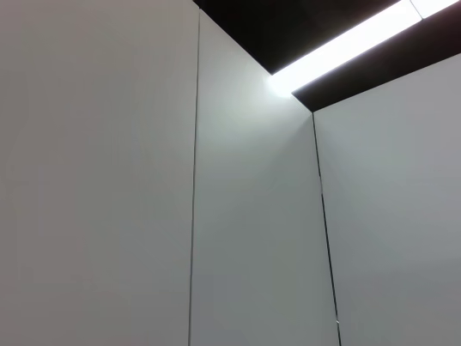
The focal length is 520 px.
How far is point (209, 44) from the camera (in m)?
0.920
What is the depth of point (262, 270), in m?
0.835
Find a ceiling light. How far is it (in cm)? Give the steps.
Location: (341, 47)
Edge pixels: (338, 37), (350, 59)
Span in pixels = √((350 - 338)² + (59 - 37)²) = 25 px
True span ≈ 12.3 cm
Distance from the camera = focal length × true span / span in pixels = 520 × 12.3 / 25 = 255.8 cm
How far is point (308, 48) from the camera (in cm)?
314.7
